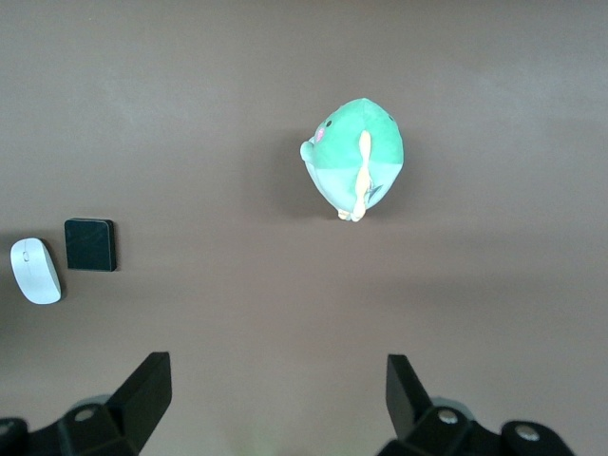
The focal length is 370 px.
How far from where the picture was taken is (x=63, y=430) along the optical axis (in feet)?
0.328

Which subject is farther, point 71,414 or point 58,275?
point 58,275

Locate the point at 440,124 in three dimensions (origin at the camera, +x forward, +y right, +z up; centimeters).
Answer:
(55.3, 20.2, 15.8)

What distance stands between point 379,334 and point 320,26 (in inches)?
19.38

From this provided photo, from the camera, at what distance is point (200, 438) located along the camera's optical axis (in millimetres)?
665

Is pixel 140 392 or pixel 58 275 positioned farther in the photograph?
pixel 58 275

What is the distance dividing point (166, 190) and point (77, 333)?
30.2 cm

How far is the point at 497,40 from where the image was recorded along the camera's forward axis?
1.737 ft

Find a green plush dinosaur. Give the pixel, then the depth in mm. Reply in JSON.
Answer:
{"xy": [354, 160], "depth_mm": 390}

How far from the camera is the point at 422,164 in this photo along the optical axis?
0.566 m

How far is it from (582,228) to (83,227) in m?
0.795

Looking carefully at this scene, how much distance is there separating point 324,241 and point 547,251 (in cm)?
36.1

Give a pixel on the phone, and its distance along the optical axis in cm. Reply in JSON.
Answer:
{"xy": [90, 245], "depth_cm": 58.3}

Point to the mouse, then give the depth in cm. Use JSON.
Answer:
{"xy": [35, 270], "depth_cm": 58.1}

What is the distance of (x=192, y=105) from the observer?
0.553 metres

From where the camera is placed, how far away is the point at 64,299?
0.617 m

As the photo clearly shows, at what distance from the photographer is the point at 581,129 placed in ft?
1.811

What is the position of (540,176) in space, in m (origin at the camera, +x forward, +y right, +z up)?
(0.566, 0.363, 0.083)

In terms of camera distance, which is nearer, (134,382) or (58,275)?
(134,382)

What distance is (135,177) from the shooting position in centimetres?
57.5
